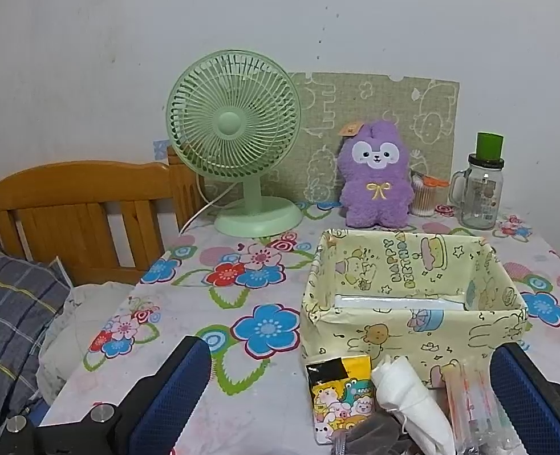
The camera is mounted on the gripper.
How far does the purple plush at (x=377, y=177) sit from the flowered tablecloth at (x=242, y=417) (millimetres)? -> 479 millimetres.
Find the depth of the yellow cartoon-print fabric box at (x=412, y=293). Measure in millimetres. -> 401 millimetres.
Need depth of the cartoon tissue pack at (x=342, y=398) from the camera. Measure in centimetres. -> 25.0 centimetres.
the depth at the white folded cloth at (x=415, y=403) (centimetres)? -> 20.3 centimetres.
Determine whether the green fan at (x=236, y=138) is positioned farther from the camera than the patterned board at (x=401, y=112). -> No.
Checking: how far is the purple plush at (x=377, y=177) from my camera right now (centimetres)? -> 62.2 centimetres.
